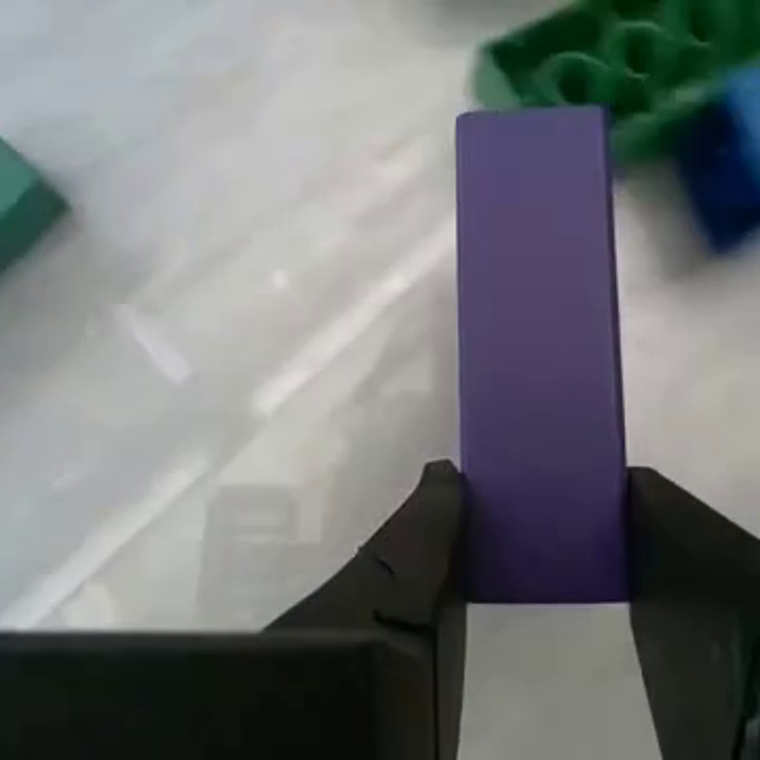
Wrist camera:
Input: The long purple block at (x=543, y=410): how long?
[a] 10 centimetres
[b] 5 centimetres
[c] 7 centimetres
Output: c
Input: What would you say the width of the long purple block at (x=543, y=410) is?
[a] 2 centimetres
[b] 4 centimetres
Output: a
